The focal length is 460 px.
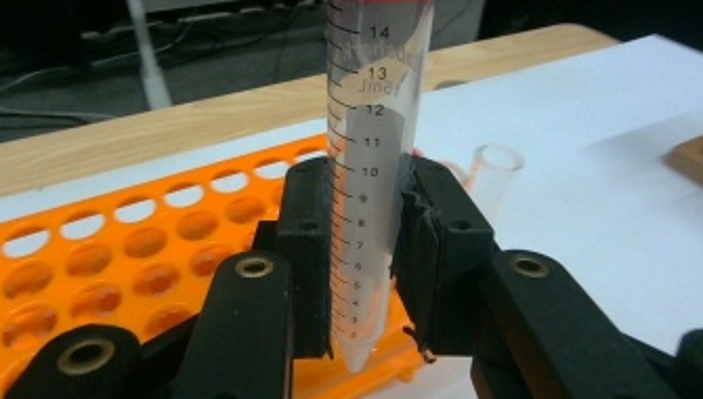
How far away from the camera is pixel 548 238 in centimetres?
27.4

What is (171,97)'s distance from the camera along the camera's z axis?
1.496 m

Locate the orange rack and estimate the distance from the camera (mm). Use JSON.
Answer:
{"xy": [34, 276], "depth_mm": 174}

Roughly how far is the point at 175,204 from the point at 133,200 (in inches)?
0.77

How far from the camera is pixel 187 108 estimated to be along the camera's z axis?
1.267 feet

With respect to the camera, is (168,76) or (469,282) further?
(168,76)

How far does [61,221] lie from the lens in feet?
0.629

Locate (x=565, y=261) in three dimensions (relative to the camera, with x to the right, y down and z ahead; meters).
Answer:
(0.118, 0.034, 0.261)

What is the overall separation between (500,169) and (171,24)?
205.4 cm

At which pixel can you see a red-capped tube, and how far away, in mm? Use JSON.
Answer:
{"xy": [378, 139], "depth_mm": 73}

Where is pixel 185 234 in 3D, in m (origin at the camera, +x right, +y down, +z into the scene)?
(-0.073, 0.015, 0.196)

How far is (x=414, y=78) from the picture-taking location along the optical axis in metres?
0.069

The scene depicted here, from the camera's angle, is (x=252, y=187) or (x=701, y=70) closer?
(x=252, y=187)

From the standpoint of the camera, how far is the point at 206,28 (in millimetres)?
1907

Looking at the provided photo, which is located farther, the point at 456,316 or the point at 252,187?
the point at 252,187

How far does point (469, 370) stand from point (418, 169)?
6.00 inches

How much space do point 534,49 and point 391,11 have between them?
1.678 ft

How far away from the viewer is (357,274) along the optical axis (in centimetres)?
9.6

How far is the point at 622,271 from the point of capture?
259 mm
